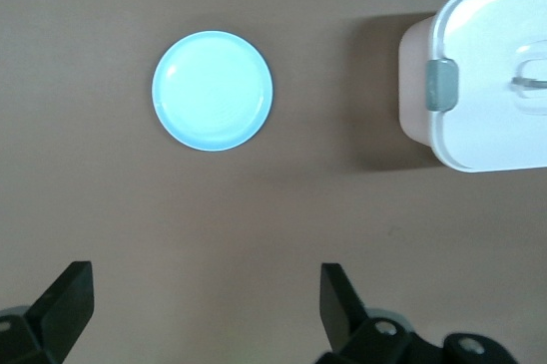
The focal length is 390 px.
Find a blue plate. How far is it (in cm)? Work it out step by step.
Pixel: (213, 80)
Endpoints: (152, 91), (272, 91)
Apparent size = 272 - 152 = 120 px
Actual size: about 18.7 cm
Distance from the camera = focal length * actual size / apparent size = 390 * 18.7 / 120 = 60.8 cm
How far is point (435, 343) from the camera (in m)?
0.717
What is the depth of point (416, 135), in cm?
59.3
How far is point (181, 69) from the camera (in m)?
0.604
